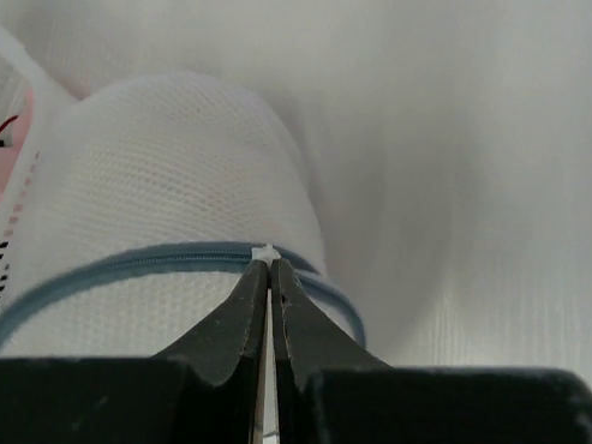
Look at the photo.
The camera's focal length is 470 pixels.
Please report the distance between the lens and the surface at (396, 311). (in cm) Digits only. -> 27.3
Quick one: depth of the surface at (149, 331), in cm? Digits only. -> 17.0
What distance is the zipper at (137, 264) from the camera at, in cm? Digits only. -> 16.7
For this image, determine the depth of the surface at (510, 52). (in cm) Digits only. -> 25.1
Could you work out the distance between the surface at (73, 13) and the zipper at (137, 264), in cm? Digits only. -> 40.3
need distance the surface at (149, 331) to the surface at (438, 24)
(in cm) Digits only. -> 23.0
